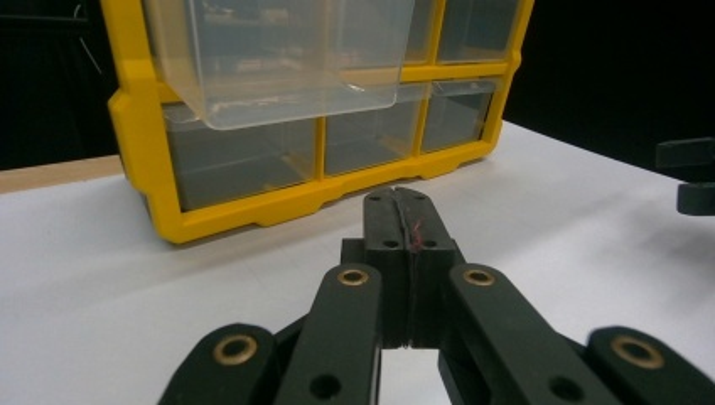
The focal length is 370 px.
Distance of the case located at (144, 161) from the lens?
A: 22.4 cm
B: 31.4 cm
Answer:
A
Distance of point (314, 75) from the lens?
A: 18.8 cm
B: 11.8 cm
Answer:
A
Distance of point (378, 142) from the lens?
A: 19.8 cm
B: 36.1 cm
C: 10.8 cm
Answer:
B
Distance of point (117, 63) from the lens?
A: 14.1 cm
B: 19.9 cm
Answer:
B
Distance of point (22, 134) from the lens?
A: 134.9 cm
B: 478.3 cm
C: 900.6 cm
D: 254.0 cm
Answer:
A
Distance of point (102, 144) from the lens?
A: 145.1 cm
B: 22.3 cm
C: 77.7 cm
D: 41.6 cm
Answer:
A
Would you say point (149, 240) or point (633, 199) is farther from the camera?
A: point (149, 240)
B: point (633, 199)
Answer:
B
